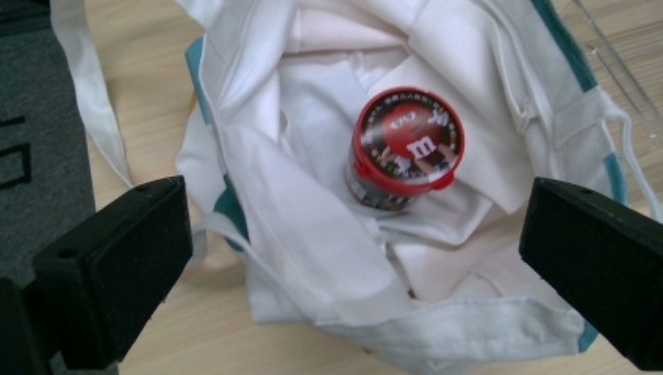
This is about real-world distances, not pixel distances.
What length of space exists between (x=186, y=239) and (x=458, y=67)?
0.245 m

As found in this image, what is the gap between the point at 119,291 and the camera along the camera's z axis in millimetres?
63

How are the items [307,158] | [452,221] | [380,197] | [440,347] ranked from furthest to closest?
[307,158], [452,221], [380,197], [440,347]

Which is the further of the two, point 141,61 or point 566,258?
point 141,61

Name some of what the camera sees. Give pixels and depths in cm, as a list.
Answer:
- red lid (407, 144): 19.3 cm

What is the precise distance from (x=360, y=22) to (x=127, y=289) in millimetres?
279

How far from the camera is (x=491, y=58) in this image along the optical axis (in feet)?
0.859

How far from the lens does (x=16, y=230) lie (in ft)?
2.963

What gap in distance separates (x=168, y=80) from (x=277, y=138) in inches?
5.37

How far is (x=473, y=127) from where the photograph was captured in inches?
10.87

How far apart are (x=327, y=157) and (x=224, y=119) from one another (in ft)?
0.290

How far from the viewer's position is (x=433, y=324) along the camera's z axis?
153mm

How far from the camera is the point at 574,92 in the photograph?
0.645 ft

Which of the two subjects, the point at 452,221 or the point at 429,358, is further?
the point at 452,221

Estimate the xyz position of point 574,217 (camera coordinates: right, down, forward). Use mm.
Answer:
(55, 7, 76)

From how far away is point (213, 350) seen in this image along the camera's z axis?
0.232 metres

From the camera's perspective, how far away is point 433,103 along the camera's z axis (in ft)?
0.663

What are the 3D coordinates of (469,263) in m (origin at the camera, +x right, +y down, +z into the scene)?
(0.098, 0.053, 0.239)
